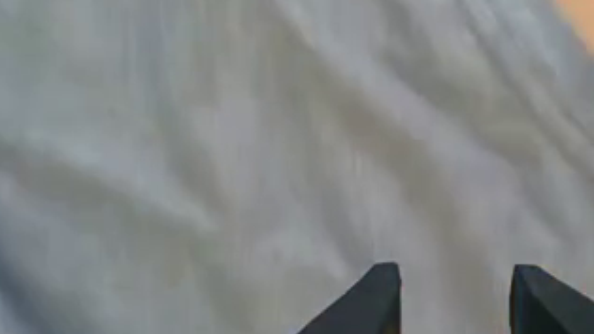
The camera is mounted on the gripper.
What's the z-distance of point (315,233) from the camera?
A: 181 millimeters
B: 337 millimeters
A
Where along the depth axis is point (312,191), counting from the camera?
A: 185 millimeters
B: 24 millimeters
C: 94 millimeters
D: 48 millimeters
A
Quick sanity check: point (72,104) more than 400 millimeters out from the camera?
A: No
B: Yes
A
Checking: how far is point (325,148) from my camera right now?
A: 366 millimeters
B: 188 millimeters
B
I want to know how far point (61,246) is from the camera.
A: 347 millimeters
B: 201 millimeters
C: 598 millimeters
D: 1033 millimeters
B
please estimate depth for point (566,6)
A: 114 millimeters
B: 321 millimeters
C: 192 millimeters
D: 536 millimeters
C
